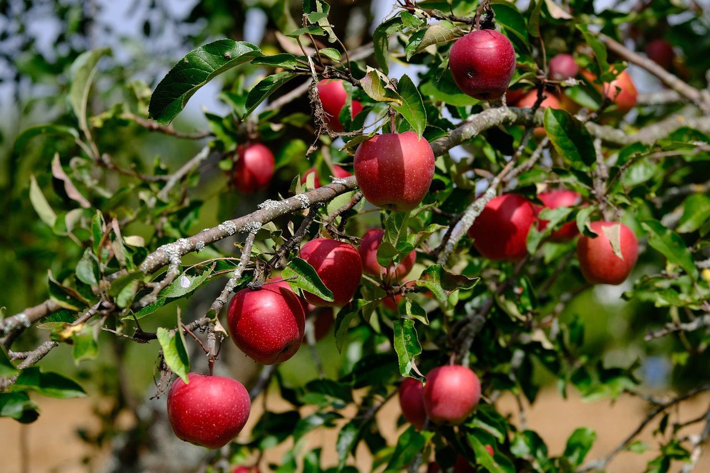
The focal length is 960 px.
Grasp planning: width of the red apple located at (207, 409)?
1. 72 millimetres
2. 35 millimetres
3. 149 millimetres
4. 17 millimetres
1.
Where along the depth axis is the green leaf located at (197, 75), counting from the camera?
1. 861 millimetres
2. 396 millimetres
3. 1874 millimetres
1.
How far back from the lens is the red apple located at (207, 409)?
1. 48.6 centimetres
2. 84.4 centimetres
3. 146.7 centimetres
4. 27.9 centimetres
2.
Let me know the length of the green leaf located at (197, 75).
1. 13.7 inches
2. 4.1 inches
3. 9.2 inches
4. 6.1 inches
2.
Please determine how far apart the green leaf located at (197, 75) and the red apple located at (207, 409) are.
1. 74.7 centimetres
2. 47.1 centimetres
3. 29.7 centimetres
3.
